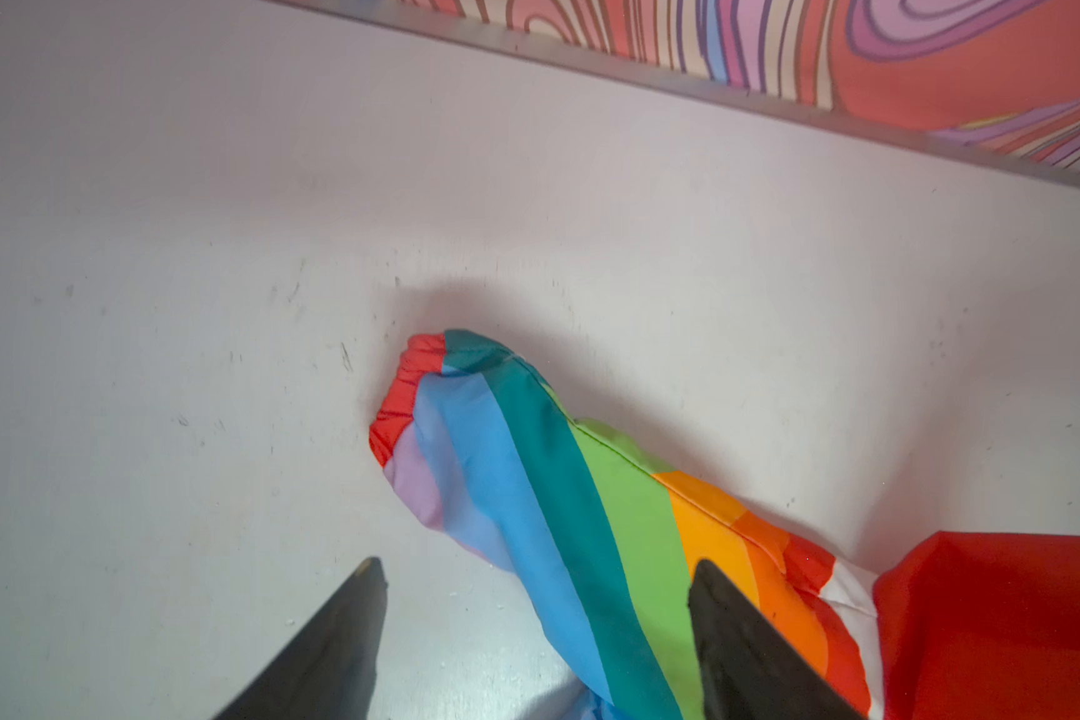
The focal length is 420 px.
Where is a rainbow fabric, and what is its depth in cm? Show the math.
Location: (540, 487)
Endpoints: (564, 659), (681, 472)
Apparent span = sqrt((681 - 564)^2 + (659 - 472)^2) = 221 px
Actual span ≈ 11.2 cm
Distance from the camera = focal length * actual span / apparent span = 420 * 11.2 / 221 = 21.3 cm
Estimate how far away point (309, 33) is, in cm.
26.8
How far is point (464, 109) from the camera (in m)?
0.29
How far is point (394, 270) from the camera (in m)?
0.26
